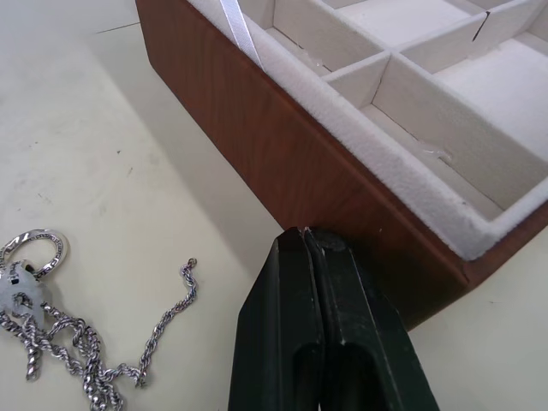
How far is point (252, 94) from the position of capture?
0.313 ft

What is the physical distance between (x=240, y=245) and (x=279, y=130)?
0.05m

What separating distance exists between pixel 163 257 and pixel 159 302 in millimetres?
16

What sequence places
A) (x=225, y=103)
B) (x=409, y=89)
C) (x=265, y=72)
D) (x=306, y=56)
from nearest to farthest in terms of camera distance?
(x=265, y=72), (x=225, y=103), (x=409, y=89), (x=306, y=56)

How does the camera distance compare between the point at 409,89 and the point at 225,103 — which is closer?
the point at 225,103

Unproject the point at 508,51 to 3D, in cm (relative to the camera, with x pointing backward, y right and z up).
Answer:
(-19.6, 13.8, 9.0)

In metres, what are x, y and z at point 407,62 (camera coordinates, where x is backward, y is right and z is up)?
(-0.130, 0.052, 0.055)

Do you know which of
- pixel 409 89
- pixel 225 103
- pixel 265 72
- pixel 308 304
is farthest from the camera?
pixel 409 89

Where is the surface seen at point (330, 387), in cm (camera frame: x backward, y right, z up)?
(-6.0, 1.0, -3.3)

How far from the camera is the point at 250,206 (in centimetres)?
12.9

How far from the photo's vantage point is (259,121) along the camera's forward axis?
3.89 inches

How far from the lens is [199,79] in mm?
123

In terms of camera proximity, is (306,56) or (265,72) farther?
(306,56)

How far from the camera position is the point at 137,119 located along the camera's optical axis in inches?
6.00

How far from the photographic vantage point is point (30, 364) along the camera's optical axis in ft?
0.30

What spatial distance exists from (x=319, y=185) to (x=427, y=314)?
0.04 m

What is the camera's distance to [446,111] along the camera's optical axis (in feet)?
0.41

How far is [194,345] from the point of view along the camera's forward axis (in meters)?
0.10

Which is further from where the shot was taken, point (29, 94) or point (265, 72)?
point (29, 94)

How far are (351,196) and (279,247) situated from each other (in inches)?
0.85

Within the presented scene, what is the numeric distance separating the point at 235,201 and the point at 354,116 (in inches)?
2.67

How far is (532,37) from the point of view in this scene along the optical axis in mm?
207

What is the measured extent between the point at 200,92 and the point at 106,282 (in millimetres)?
75
